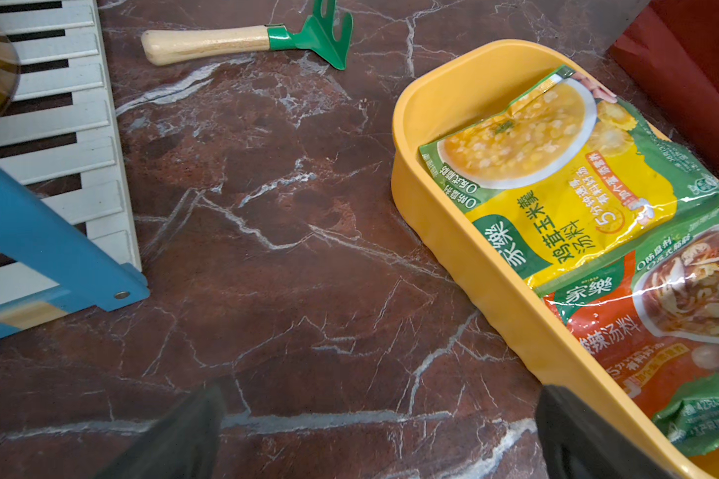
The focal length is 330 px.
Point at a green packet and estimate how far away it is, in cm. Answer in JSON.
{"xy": [563, 178], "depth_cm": 19.5}
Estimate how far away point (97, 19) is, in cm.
25.5
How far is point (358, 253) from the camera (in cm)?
21.6
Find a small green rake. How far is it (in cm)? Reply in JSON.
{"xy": [168, 46], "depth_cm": 23.9}
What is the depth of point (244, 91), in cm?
26.1
